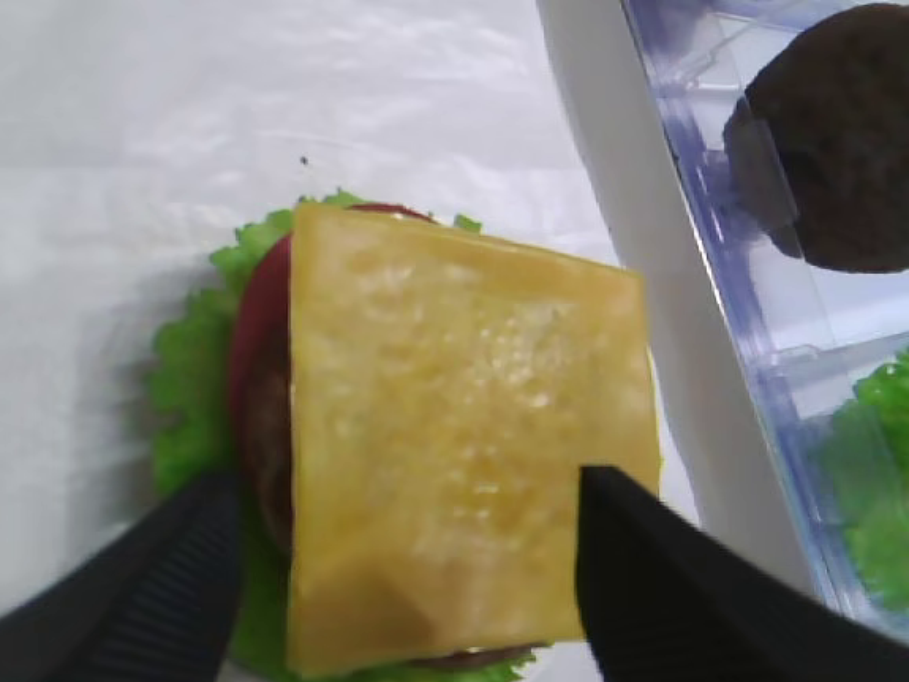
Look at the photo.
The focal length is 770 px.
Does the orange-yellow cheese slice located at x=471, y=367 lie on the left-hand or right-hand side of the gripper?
Right for the orange-yellow cheese slice located at x=471, y=367.
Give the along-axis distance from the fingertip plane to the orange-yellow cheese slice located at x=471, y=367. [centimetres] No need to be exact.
It's 4 cm.
